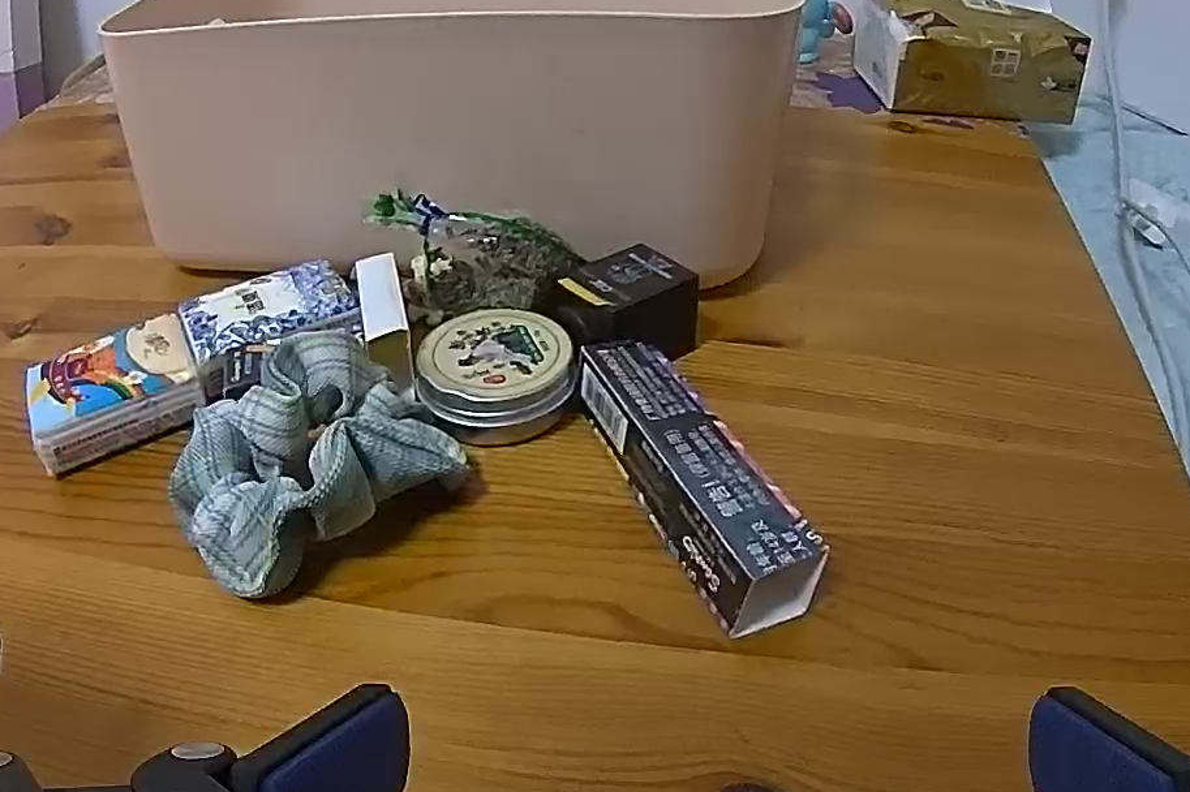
Input: Measure the width of the black box seen at (743, 545) from the image. Answer in millimetres. Tell me briefly.
Output: Roughly 34 millimeters.
Input: how wide would u say the round tin seen at (497, 369) is
Answer in millimetres. Tell me briefly.
Output: Approximately 53 millimeters.
Input: How much distance separates the camera from the beige plastic tub seen at (598, 80) (millimetres)? Tell me briefly.
Output: 311 millimeters or so.
